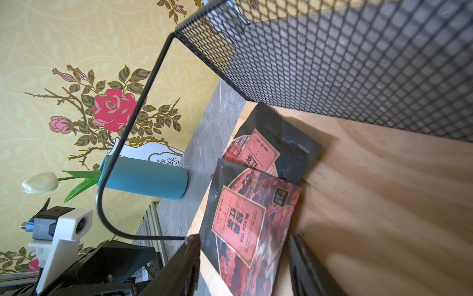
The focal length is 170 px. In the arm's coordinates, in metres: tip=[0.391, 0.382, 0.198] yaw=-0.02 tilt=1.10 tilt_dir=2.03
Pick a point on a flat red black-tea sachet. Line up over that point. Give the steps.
Flat red black-tea sachet: pixel (245, 220)
Spot straight below the gripper: (258, 243)
Error right in the picture ≈ -0.010 m
Error up in the picture ≈ 0.013 m
Picture right, in the arm's axes = (cos(yaw), sin(yaw)) = (cos(-0.02), sin(-0.02)) = (1.000, -0.020)
Picture up, in the arm's axes = (-sin(yaw), cos(yaw)) = (0.020, 1.000)
Move = error right × picture right + error up × picture up = -0.010 × (1.000, -0.020) + 0.013 × (0.020, 1.000) = (-0.010, 0.013) m
New position = tip + move = (0.391, 0.382) + (-0.010, 0.013) = (0.381, 0.395) m
Length of the move = √((-0.010)² + 0.013²) = 0.016 m
Lined up to begin with (within 0.02 m)? 0.016 < 0.02, so yes
